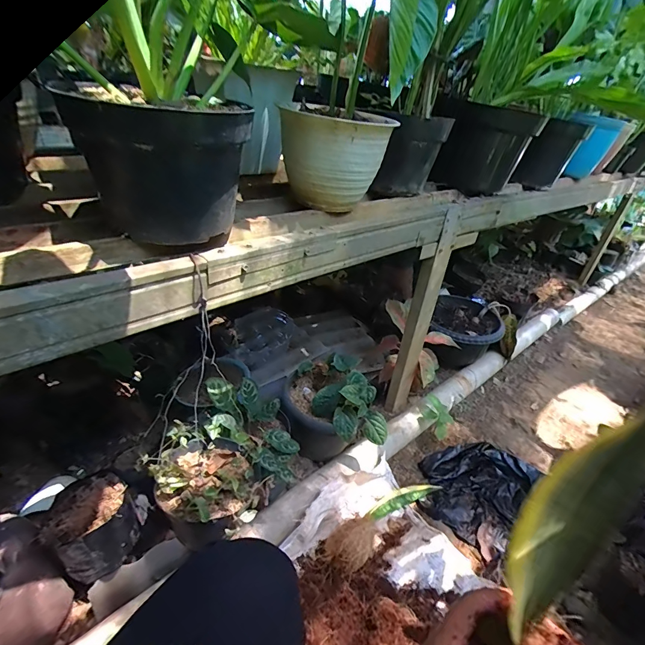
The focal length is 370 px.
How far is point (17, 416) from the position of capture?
0.979 metres

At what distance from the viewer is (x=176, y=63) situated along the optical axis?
457 millimetres

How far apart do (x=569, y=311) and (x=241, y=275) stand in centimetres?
220.1

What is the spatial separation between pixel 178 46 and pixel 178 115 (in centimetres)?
14.9

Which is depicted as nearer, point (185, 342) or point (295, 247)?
point (295, 247)

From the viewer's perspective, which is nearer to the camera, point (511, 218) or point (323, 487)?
point (323, 487)

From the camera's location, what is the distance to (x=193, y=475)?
659 millimetres

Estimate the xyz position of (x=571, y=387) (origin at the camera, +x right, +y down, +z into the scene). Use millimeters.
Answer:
(1066, 277, 1565)

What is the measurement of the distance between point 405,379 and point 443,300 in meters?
0.672

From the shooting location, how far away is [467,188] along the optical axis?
100.2cm

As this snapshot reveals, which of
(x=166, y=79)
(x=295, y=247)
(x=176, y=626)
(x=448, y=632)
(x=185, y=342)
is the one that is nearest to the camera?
(x=448, y=632)

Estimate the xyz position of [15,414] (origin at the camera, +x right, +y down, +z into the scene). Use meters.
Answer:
(-0.820, 0.247, 0.976)

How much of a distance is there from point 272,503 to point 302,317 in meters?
0.794

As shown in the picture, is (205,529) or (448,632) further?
(205,529)

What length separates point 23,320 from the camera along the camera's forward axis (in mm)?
371

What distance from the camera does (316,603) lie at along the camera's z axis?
73.1 centimetres

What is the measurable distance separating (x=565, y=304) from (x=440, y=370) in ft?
4.127

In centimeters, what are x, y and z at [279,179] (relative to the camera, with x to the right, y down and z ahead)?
(-10.4, -34.6, 88.4)

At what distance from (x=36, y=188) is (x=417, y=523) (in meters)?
1.099

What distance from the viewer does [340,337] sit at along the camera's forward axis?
1445 millimetres

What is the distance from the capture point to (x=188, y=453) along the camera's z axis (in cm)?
70.0

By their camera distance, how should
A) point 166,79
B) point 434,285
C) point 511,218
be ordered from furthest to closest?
1. point 511,218
2. point 434,285
3. point 166,79

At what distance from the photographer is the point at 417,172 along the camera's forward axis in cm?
79.1
